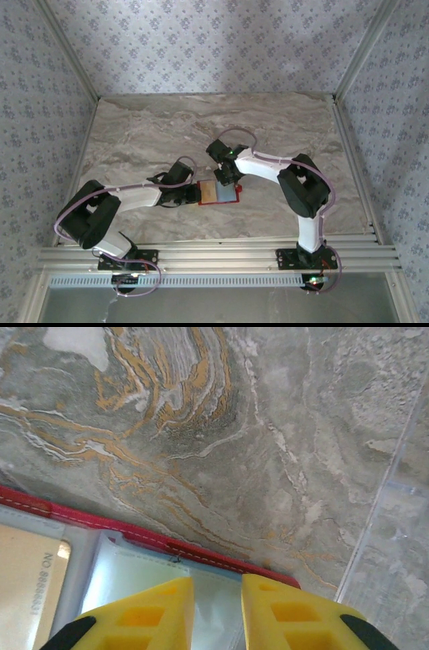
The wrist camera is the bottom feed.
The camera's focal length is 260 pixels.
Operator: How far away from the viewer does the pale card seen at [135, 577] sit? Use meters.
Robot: 0.096
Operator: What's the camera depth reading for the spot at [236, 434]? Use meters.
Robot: 0.096
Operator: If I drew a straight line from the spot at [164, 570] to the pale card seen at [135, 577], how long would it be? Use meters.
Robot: 0.011
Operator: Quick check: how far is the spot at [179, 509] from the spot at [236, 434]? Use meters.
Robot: 0.035
